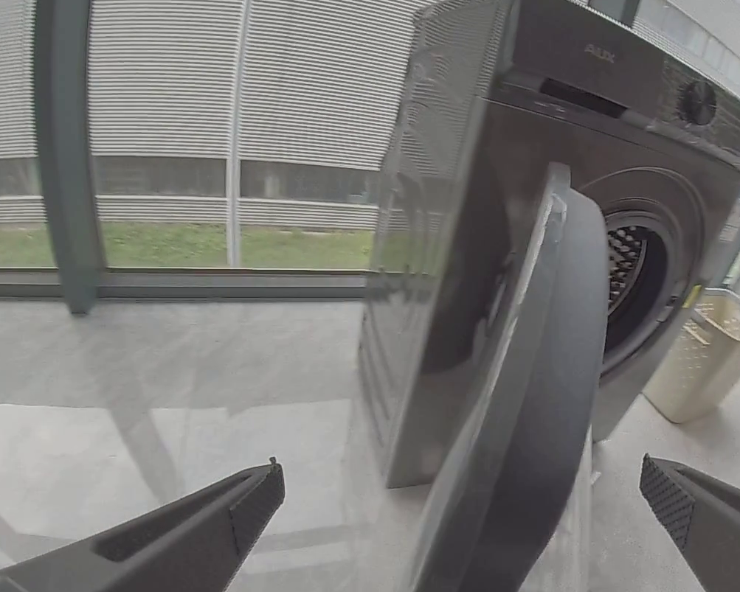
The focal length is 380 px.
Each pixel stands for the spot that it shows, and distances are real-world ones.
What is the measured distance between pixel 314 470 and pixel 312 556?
180mm

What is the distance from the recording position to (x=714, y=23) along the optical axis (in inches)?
35.33

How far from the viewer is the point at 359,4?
0.846 meters

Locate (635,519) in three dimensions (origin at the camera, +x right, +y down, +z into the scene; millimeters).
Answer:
(572, 528, 662)

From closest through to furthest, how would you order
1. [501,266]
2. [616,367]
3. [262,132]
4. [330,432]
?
[501,266]
[616,367]
[330,432]
[262,132]

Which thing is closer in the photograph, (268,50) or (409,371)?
(409,371)

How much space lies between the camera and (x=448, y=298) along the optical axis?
461 mm

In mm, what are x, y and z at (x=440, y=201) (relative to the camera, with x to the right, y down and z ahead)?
(80, -110, 432)

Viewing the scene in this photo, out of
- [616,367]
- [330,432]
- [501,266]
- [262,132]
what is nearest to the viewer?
[501,266]

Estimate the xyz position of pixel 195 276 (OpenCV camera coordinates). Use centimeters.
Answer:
(-55.4, -5.8, 118.9)

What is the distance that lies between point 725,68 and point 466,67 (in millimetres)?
1716

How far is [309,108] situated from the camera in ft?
3.251

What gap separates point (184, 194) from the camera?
106.6 centimetres

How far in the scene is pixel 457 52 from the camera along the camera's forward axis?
39.3 cm

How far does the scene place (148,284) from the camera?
3.700 feet

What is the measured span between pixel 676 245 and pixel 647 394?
28.92 inches

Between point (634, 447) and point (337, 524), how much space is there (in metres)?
0.784

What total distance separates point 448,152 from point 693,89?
32.9 cm

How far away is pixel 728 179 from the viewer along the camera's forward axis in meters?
0.415

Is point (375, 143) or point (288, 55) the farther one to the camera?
point (375, 143)

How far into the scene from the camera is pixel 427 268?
47.6cm

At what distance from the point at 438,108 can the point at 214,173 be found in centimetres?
80.9
